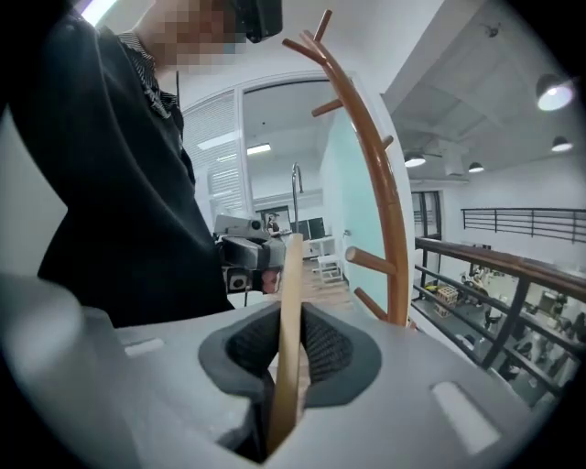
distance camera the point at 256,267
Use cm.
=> Maybe 13.7 cm.
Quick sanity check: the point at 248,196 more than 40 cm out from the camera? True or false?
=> true
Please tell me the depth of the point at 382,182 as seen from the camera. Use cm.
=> 15.6 cm, roughly.
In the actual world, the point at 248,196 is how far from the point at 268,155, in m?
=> The distance is about 3.571 m.
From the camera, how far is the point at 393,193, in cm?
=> Maybe 15.2 cm.
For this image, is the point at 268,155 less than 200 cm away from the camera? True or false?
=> false
